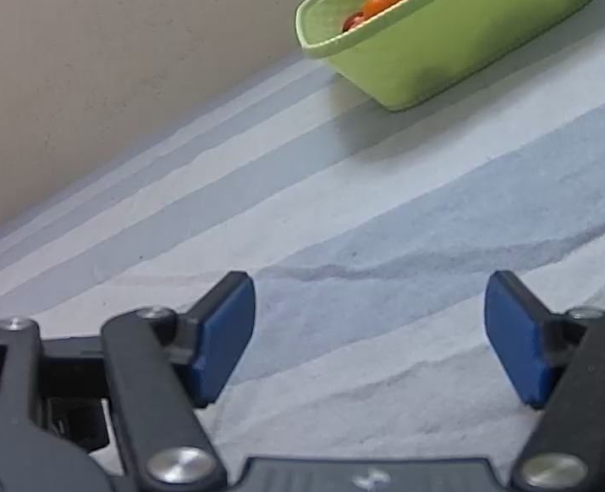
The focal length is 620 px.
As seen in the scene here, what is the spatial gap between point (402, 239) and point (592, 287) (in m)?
0.089

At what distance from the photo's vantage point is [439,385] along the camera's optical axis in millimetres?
186

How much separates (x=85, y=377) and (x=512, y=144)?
201 millimetres

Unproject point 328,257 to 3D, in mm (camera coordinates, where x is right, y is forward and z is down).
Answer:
(11, 268, 5)

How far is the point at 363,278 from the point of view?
0.803ft

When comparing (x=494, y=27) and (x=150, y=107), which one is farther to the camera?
(x=150, y=107)

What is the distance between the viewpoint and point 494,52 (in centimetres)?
30.4

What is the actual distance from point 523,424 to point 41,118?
2.188 feet

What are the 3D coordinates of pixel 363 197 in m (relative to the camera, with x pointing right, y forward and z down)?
(0.027, 0.285, -0.022)

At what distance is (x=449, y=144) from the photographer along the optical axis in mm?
276

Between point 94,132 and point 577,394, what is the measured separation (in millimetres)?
689

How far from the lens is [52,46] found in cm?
63.6

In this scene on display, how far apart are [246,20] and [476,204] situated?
0.446 metres

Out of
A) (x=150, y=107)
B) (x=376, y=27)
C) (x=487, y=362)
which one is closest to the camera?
(x=487, y=362)

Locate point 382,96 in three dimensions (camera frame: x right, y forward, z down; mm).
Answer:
(41, 322, -77)

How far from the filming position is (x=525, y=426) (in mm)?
158

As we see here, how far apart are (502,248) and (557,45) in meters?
0.135

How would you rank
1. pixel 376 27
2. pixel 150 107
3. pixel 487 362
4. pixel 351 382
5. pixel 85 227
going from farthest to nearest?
pixel 150 107
pixel 85 227
pixel 376 27
pixel 351 382
pixel 487 362

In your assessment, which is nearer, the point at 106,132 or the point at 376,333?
the point at 376,333

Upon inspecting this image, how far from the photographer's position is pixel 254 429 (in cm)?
22.0

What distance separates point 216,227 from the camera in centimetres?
35.5

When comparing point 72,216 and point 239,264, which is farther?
point 72,216

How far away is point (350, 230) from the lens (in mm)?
273
